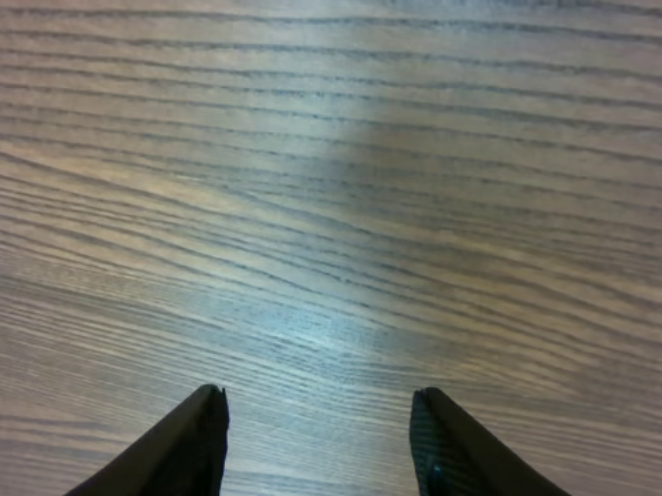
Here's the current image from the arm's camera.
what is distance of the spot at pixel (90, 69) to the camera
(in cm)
18.1 cm

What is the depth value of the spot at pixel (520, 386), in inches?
8.6 in

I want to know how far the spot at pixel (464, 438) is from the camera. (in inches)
2.7 in

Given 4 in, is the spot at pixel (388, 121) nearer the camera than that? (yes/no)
no

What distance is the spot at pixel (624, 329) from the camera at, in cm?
20.1 cm

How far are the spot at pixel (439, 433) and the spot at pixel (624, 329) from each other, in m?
0.167 m

